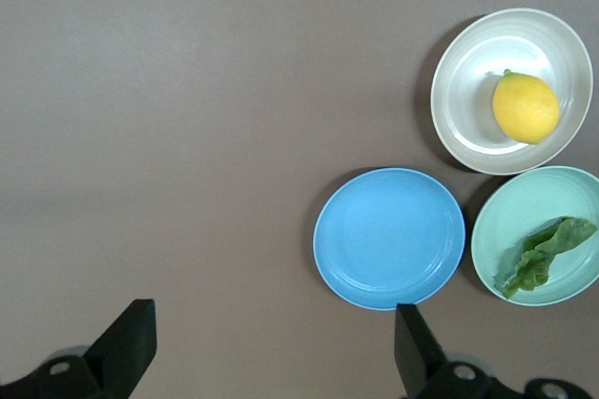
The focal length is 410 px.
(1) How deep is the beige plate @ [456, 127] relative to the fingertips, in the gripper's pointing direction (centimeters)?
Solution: Approximately 35.3 cm.
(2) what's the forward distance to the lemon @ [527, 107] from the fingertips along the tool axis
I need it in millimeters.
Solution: Approximately 300 mm.
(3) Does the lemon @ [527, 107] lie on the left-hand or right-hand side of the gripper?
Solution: Right.
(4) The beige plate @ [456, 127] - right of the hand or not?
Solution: Yes.
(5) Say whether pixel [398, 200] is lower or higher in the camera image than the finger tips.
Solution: Higher.
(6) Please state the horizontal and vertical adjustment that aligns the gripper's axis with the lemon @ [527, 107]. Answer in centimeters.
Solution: 26.2 cm right and 10.6 cm up.
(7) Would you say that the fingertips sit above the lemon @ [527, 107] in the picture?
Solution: No.
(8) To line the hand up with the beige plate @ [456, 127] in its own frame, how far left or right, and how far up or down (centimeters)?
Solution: 20.3 cm right and 8.4 cm up.
